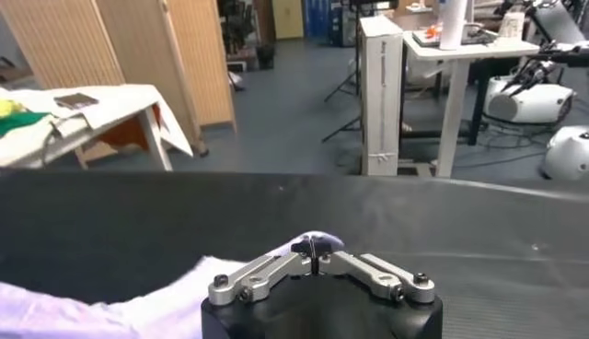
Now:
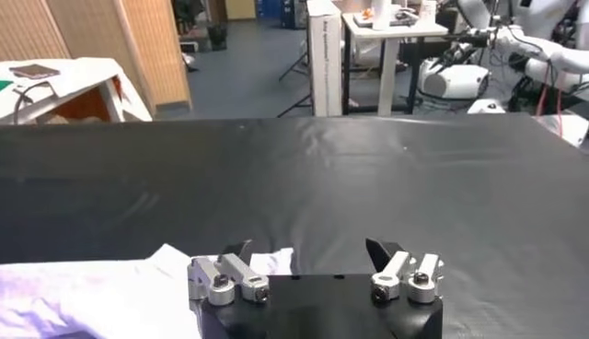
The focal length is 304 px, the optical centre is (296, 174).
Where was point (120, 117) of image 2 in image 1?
[158, 146]
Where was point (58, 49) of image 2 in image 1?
[114, 72]
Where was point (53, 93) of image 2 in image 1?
[87, 125]
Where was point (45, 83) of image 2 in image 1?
[80, 114]
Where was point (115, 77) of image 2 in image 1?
[155, 105]
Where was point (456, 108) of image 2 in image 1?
[530, 134]
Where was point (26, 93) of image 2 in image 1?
[59, 127]
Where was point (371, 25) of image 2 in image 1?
[437, 44]
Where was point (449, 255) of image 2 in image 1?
out of view
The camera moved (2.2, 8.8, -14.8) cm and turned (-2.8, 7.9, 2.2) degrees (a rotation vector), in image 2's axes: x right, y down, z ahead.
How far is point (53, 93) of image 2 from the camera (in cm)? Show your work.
In image 1: (87, 125)
Lens distortion: small
Without the rotation = (87, 125) rotated by (2.8, -7.9, -2.2) degrees = (14, 113)
Parallax in x = 14 - 53 = -39 px
Pixels from centre = 14 - 296 = -282 px
Depth = (focal length · move right - pixels from centre · move ahead) / parallax = (304 · 2.2 - (-282) · (-14.8)) / (-39) = (668.8 - 4173.6) / (-39) = -3504.8 / (-39) = 89.9 cm
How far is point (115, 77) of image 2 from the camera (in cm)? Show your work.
In image 1: (155, 105)
Lens distortion: small
Without the rotation = (155, 105) rotated by (2.8, -7.9, -2.2) degrees = (95, 90)
Parallax in x = 95 - 115 = -20 px
Pixels from centre = 95 - 296 = -201 px
Depth = (focal length · move right - pixels from centre · move ahead) / parallax = (304 · 2.2 - (-201) · (-14.8)) / (-20) = (668.8 - 2974.8) / (-20) = -2306 / (-20) = 115.3 cm
